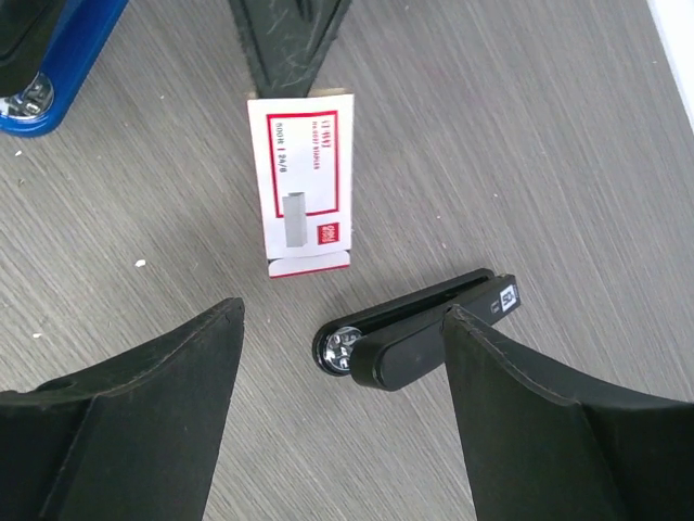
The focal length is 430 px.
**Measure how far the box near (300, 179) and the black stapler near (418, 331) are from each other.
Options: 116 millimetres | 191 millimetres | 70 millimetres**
116 millimetres

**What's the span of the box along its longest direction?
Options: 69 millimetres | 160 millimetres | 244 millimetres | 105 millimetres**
69 millimetres

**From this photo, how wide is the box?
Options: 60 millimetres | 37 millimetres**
37 millimetres

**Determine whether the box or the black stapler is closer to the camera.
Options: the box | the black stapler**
the box

